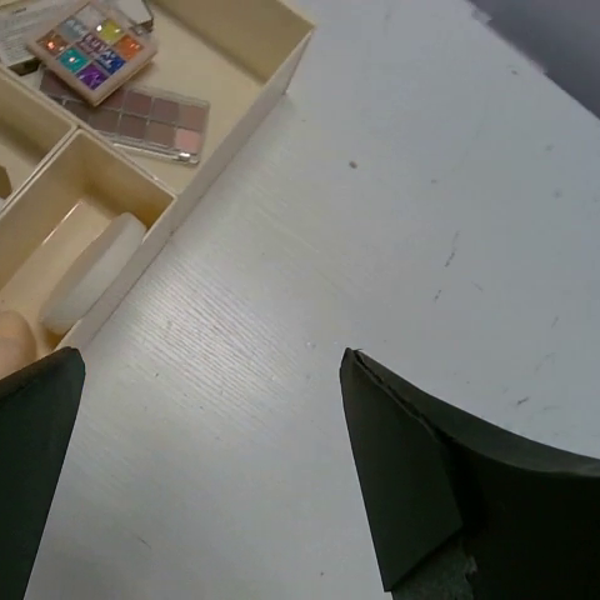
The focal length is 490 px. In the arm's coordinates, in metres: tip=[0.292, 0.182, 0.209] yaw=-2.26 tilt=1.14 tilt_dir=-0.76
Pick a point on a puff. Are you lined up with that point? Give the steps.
Puff: pixel (91, 271)
Going straight down, the gripper lands at: (174, 399)
Error right in the image ≈ -0.051 m
Error up in the image ≈ 0.060 m
Image right, in the arm's axes = (cos(yaw), sin(yaw)) = (cos(-2.26), sin(-2.26)) = (-0.636, -0.772)
Image up, in the arm's axes = (-sin(yaw), cos(yaw)) = (0.772, -0.636)
Move = error right × image right + error up × image up = -0.051 × (-0.636, -0.772) + 0.060 × (0.772, -0.636) = (0.079, 0.001) m
Target = tip + move = (0.292, 0.182) + (0.079, 0.001) = (0.371, 0.183) m
Distance to move = √(0.079² + 0.001²) = 0.079 m
Lined up (within 0.02 m)? 0.079 ≥ 0.02, so no
